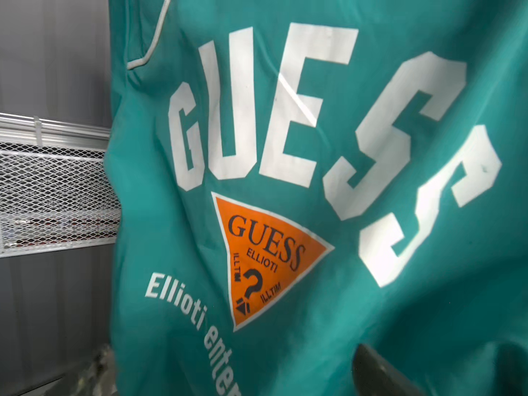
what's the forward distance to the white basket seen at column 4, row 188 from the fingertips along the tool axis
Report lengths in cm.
18.5cm
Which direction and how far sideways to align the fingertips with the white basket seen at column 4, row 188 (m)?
Left 0.243m
